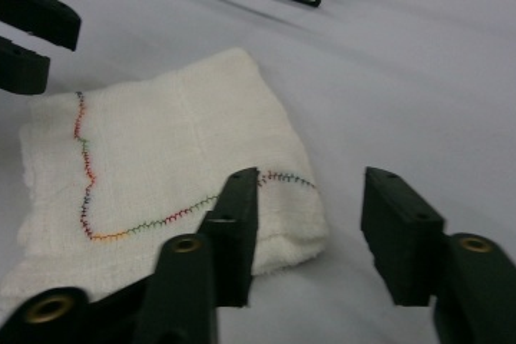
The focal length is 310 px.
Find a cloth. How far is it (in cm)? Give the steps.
Position in the image: (136, 146)
Endpoints: (28, 216), (303, 147)
Size in the image = sqrt((303 - 28)**2 + (216 - 147)**2) = 284 px
Real size ~ 15.2 cm
Distance from the camera = focal length * real size / size in the image = 310 * 15.2 / 284 = 16.6 cm
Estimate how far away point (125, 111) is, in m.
0.194
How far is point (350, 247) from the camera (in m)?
0.135
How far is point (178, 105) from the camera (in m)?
0.190
